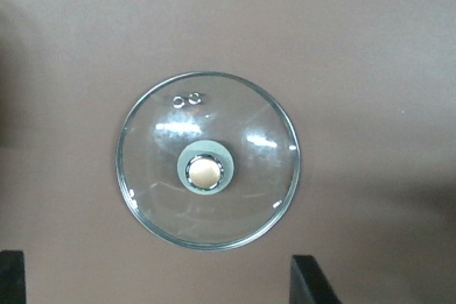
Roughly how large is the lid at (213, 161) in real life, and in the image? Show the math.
Physical size ≈ 24.3 cm
Edge pixels: (116, 161), (300, 161)
Size in the image = 300 − 116 = 184 px
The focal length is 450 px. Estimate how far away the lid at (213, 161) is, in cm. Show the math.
Distance from the camera = focal length × physical size ÷ size in the image = 450 × 24.3 ÷ 184 = 59.4 cm
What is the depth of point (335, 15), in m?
0.568
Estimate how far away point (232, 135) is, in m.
0.593
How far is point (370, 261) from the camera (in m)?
0.601
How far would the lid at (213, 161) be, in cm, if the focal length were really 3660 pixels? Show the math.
Distance from the camera = focal length × physical size ÷ size in the image = 3660 × 24.3 ÷ 184 = 483.4 cm
